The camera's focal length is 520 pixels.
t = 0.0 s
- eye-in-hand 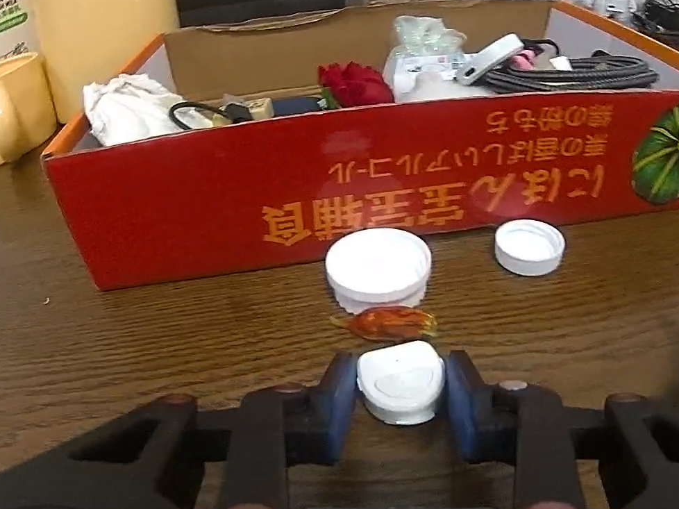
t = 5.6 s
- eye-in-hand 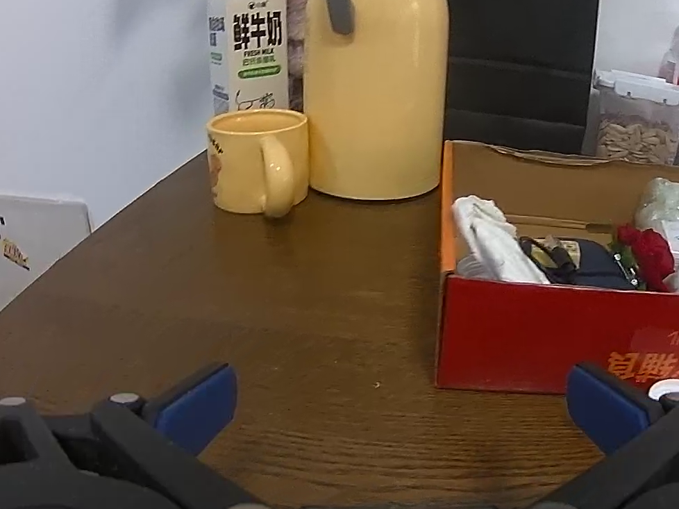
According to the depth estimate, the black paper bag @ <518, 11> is 0.536 m from the camera.
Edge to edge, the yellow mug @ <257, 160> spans 0.093 m.
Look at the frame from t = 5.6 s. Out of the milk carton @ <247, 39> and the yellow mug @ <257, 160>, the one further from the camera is the milk carton.
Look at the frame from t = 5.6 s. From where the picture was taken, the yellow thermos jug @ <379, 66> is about 0.442 m away.
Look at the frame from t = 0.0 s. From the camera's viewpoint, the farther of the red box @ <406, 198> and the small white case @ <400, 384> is the red box.
